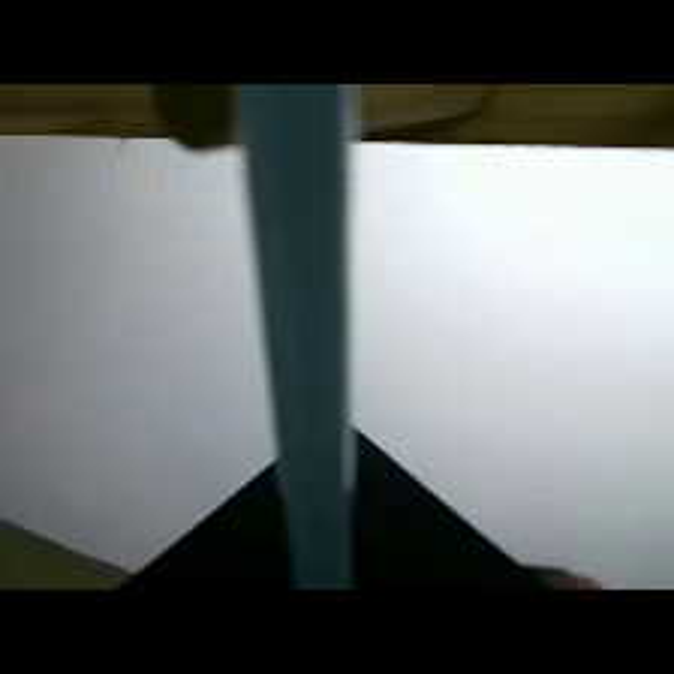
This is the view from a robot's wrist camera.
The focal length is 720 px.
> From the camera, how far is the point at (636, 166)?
About 13.3 cm.
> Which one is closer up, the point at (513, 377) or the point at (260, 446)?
The point at (513, 377).
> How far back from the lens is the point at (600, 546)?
About 16.1 cm.
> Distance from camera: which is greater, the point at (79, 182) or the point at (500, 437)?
The point at (79, 182).
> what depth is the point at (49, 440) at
About 22.5 cm.
